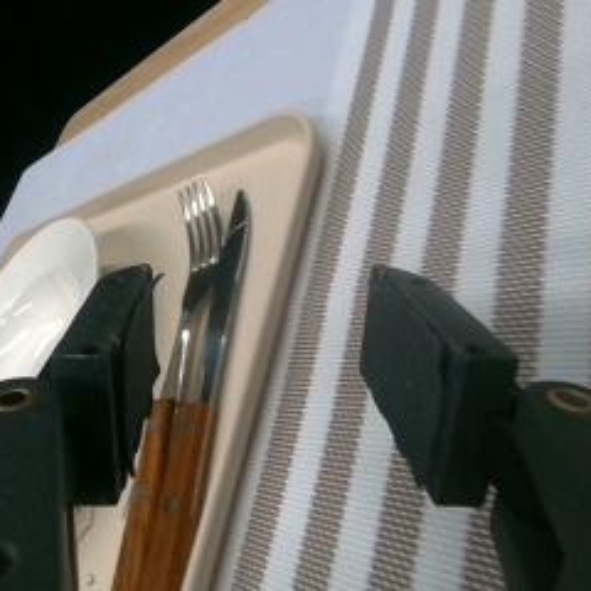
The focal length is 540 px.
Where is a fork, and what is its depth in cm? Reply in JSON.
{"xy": [203, 220], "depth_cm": 25.8}
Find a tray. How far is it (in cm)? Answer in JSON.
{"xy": [264, 161], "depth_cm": 24.7}
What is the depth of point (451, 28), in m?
0.197
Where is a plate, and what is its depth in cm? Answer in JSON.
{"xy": [33, 301], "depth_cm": 34.2}
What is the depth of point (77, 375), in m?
0.074
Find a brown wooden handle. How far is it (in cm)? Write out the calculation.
Pixel: (178, 515)
Opposite edges: (164, 493), (203, 501)
Size in pixels = √((203 - 164)² + (501 - 493)²) = 40 px
True size ≈ 1.4 cm
Distance from the camera = focal length × true size / size in pixels = 540 × 1.4 / 40 = 18.9 cm
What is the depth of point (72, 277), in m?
0.311
